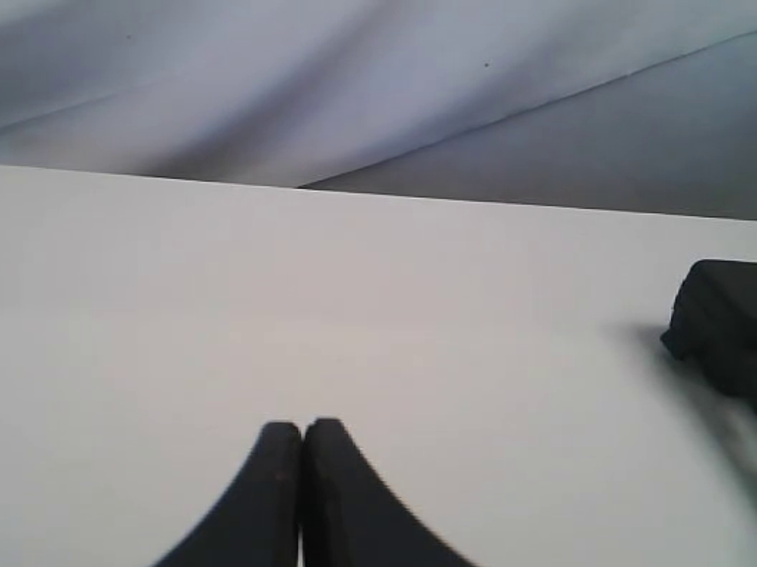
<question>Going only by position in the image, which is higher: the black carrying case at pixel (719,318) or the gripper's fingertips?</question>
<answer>The black carrying case at pixel (719,318).</answer>
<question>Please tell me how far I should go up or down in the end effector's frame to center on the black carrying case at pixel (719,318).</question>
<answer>Down: 0.083 m.</answer>
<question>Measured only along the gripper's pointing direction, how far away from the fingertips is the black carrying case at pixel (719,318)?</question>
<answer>Approx. 0.300 m.</answer>
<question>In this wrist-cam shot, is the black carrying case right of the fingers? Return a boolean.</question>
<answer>True</answer>
